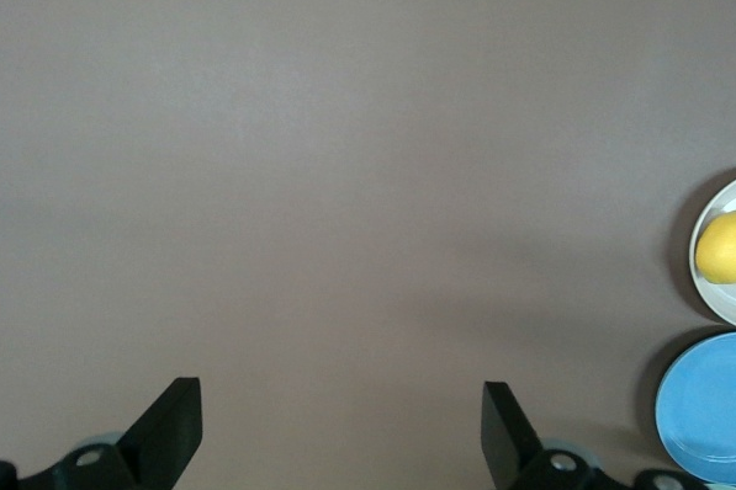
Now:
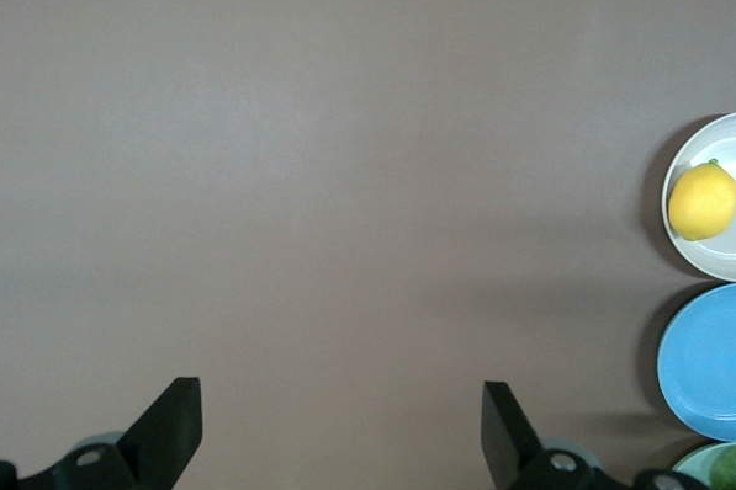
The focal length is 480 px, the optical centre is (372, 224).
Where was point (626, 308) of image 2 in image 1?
[636, 339]
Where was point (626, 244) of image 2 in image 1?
[648, 276]
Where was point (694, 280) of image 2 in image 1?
[707, 322]
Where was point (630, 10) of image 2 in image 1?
[694, 46]
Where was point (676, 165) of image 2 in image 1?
[711, 207]
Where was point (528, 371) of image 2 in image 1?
[529, 384]
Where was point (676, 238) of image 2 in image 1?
[698, 278]
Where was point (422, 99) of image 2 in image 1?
[473, 99]
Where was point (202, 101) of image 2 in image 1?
[253, 65]
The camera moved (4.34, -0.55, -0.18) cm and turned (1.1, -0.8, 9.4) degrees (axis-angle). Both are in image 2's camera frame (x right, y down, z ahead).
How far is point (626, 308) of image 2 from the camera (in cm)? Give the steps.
Match in image 1: (636, 339)
Lens distortion: small
Without the rotation = (636, 339) rotated by (-1.1, 0.8, -9.4) degrees = (662, 304)
Disparity in x = 662 − 626 = 36 px
Pixels from centre = 662 − 372 = 290 px
Depth = (focal length × move right − pixels from centre × move ahead) ÷ disparity = (480 × 4.34 − 290 × (-0.18)) ÷ 36 = (2083.2 − (-52.2)) ÷ 36 = 2135.4 ÷ 36 = 59.3 cm
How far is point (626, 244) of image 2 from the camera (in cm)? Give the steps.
Match in image 1: (648, 276)
Lens distortion: small
Without the rotation = (648, 276) rotated by (-1.1, 0.8, -9.4) degrees = (663, 239)
Disparity in x = 663 − 626 = 37 px
Pixels from centre = 663 − 372 = 291 px
Depth = (focal length × move right − pixels from centre × move ahead) ÷ disparity = (480 × 4.34 − 291 × (-0.18)) ÷ 37 = (2083.2 − (-52.38)) ÷ 37 = 2135.58 ÷ 37 = 57.7 cm
